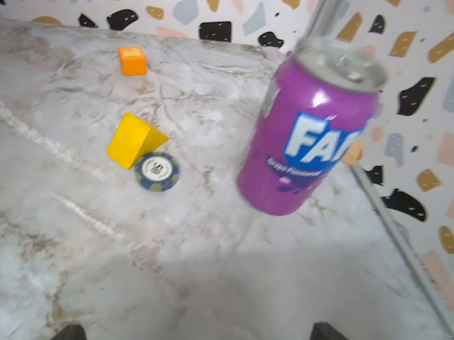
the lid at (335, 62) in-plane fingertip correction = Right by 3.0 in / up by 3.6 in.
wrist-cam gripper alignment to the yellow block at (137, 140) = Left by 2.3 in / up by 1.5 in.
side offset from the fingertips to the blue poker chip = Left by 1.6 in.
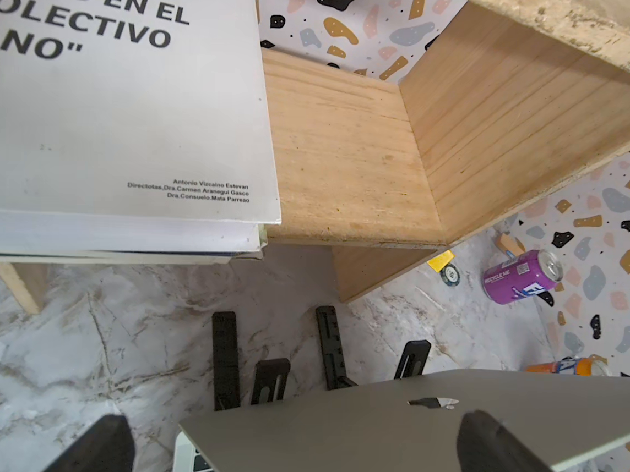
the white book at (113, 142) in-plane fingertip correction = Left by 3.8 in / up by 1.4 in.
